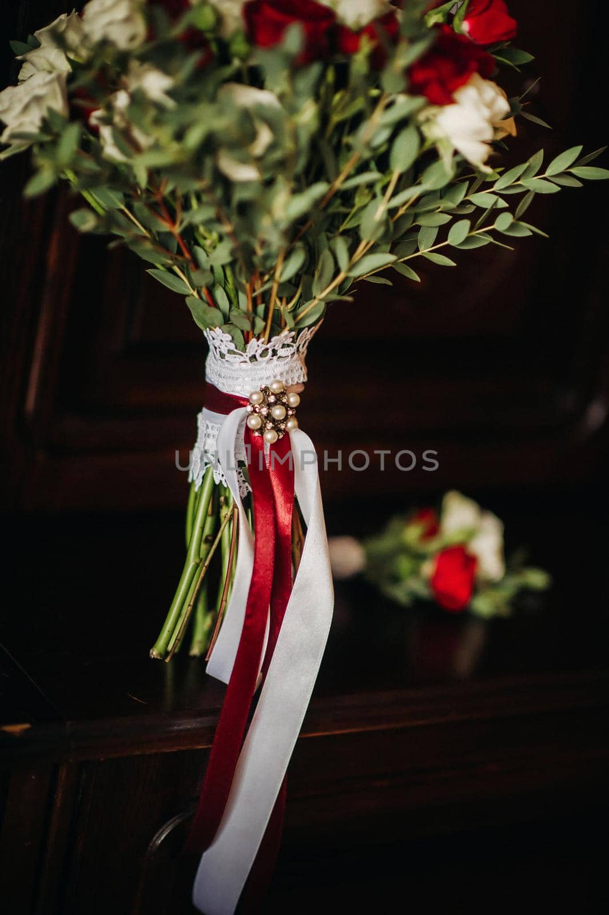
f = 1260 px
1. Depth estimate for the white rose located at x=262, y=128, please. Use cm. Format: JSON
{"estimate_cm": 67.0}
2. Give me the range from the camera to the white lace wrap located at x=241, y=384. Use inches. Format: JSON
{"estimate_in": 31.4}
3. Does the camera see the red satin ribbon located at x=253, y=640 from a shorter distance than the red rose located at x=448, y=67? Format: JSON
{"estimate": false}
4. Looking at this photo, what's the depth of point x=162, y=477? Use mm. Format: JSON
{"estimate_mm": 1095}
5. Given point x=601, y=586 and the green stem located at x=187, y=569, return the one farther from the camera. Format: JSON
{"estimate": "point x=601, y=586"}
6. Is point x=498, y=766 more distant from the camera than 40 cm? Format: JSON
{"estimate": true}
